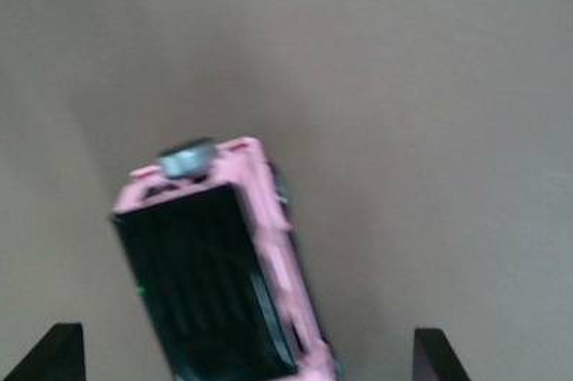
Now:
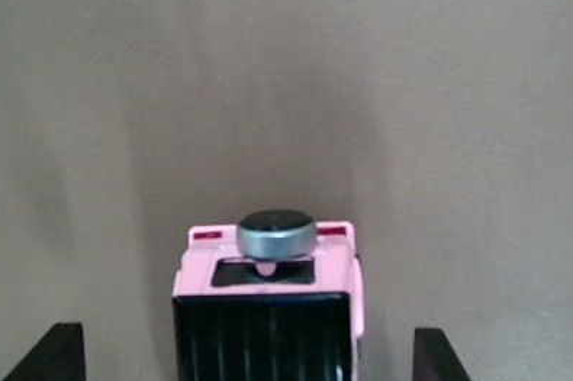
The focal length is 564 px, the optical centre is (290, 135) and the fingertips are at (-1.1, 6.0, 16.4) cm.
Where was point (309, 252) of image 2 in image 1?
[213, 163]
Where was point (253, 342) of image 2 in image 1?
[177, 235]
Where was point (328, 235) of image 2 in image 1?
[234, 150]
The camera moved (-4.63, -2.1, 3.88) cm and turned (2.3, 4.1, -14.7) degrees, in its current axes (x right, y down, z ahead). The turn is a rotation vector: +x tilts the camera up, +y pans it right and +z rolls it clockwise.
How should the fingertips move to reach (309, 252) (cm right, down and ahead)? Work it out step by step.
Same point in image 1: (213, 163)
Lens distortion: small
Without the rotation = (213, 163) rotated by (-2.3, -4.1, 14.7) degrees = (164, 160)
Shift in x = 164 - 309 = -145 px
Pixels from centre = 164 - 290 = -126 px
Depth = (focal length · move right - pixels from centre · move ahead) / shift = (564 · (-4.63) - (-126) · 3.88) / (-145) = (-2611.32 - (-488.88)) / (-145) = -2122.44 / (-145) = 14.6 cm
Right of the camera = (x - centre x) · depth / focal length = (309 - 290) · 14.6 / 564 = 0.5 cm
Down from the camera = (y - centre y) · depth / focal length = (252 - 135) · 14.6 / 564 = 3.0 cm
From the fingertips = (right, down, depth) - fingertips = (0.5, 3.0, 14.6) - (-1.1, 6.0, 16.4) = (1.6, -3.0, -1.8) cm
Would the fingertips close on that exact spot? no
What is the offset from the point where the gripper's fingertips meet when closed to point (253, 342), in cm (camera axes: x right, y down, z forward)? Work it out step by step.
Same point in image 1: (177, 235)
Lens distortion: small
Without the rotation = (177, 235) rotated by (-2.3, -4.1, 14.7) degrees = (108, 222)
Shift in x = 108 - 253 = -145 px
Pixels from centre = 108 - 290 = -182 px
Depth = (focal length · move right - pixels from centre · move ahead) / shift = (564 · (-4.63) - (-182) · 3.88) / (-145) = (-2611.32 - (-706.16)) / (-145) = -1905.16 / (-145) = 13.1 cm
Right of the camera = (x - centre x) · depth / focal length = (253 - 290) · 13.1 / 564 = -0.9 cm
Down from the camera = (y - centre y) · depth / focal length = (342 - 135) · 13.1 / 564 = 4.8 cm
From the fingertips = (right, down, depth) - fingertips = (-0.9, 4.8, 13.1) - (-1.1, 6.0, 16.4) = (0.2, -1.2, -3.3) cm
Would the fingertips close on that exact spot? maybe
